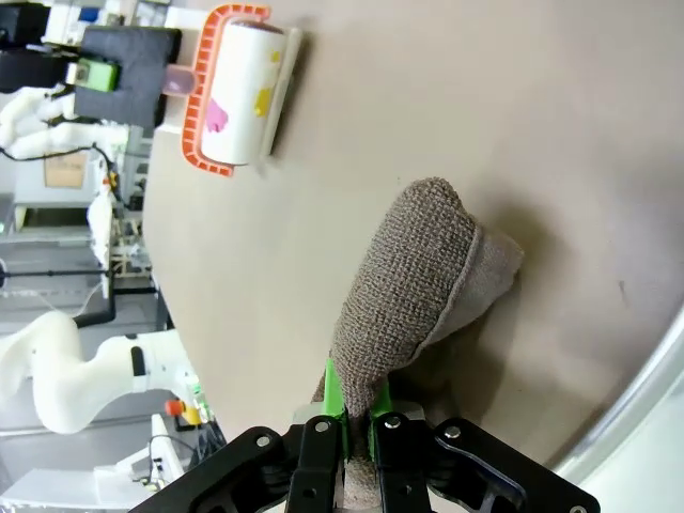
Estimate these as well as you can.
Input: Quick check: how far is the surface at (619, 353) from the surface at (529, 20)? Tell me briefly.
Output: About 14.4 centimetres, straight-line.
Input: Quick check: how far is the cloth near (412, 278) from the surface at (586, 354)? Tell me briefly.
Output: About 8.3 centimetres, straight-line.
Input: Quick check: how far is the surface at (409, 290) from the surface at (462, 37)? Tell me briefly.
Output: About 14.4 centimetres, straight-line.
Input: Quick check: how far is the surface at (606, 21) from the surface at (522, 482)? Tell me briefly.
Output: About 16.1 centimetres, straight-line.
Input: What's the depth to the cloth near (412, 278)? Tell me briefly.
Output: Depth: 10.7 centimetres.
